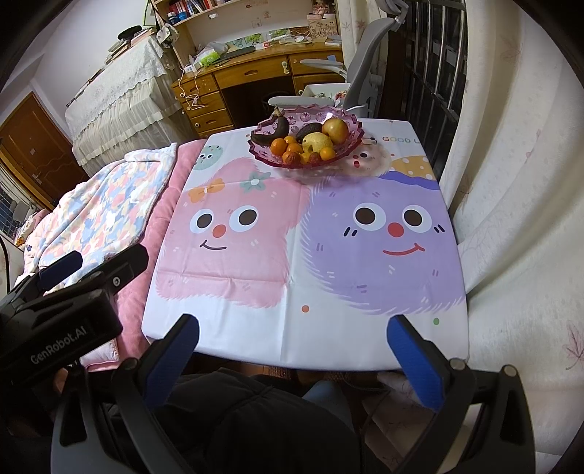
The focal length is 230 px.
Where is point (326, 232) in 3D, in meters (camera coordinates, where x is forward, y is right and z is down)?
(0.425, 0.065, -0.037)

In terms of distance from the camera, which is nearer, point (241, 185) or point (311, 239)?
point (311, 239)

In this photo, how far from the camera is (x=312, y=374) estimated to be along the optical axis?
2.882 ft

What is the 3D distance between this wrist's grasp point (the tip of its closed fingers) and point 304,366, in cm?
24.9

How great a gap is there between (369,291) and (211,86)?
1.55 meters

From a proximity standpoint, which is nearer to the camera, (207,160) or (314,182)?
(314,182)

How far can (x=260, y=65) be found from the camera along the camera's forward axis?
39.40 inches

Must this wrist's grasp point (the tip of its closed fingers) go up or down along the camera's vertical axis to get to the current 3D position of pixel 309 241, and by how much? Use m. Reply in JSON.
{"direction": "up", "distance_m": 0.055}

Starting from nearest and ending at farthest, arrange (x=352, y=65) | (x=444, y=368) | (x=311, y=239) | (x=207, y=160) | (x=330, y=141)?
1. (x=444, y=368)
2. (x=311, y=239)
3. (x=330, y=141)
4. (x=207, y=160)
5. (x=352, y=65)

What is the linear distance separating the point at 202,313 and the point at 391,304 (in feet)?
1.14

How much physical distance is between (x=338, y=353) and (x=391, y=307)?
118mm

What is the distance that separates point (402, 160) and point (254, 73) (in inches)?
46.30

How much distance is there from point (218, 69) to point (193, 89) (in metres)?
0.24

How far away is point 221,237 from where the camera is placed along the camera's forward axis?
465 millimetres

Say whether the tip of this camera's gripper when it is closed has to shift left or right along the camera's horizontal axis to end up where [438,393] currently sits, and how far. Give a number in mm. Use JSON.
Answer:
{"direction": "right", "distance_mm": 55}

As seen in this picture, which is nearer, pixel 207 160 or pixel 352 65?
pixel 207 160

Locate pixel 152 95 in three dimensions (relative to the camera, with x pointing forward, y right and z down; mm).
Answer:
(1053, -998, -1104)

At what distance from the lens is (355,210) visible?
0.43 meters

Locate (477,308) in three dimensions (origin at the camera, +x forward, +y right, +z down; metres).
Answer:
(0.286, 0.326, 0.101)

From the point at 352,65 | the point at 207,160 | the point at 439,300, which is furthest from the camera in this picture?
the point at 352,65

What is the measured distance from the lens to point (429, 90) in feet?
1.82

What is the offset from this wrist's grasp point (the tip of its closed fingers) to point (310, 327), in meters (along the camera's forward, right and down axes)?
(0.224, 0.028, 0.090)

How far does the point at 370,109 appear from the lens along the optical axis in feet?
2.58

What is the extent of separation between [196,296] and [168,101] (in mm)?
1617

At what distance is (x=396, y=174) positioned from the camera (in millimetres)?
458

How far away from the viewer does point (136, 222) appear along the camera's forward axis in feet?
2.39

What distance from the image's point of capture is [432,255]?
14.28 inches
